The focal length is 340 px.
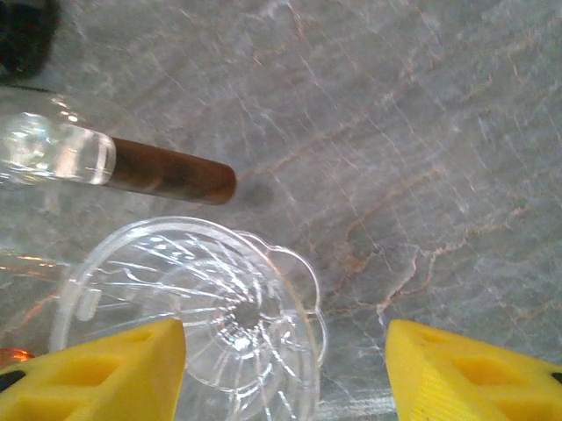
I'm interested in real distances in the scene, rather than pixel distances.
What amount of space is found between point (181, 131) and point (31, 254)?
14.4 cm

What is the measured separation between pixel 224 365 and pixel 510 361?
16.7cm

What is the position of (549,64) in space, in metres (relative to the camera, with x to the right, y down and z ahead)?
(0.135, -0.073, 0.174)

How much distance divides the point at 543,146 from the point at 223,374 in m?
0.213

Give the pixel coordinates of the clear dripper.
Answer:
(202, 307)

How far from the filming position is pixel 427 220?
182 mm

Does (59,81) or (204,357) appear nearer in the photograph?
(204,357)

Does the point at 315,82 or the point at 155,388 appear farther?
the point at 315,82

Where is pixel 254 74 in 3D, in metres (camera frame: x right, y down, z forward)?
(-0.019, -0.083, 0.213)

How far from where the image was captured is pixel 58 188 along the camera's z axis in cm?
24.3

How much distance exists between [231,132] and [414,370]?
0.173 meters

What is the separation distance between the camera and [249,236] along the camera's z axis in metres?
0.205

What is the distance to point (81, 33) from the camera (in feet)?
0.816

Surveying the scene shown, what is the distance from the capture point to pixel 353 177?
19.3 centimetres

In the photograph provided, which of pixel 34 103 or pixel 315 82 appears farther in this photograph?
pixel 34 103

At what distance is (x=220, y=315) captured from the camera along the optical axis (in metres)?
0.201

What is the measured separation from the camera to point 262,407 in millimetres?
190

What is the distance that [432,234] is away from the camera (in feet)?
0.594
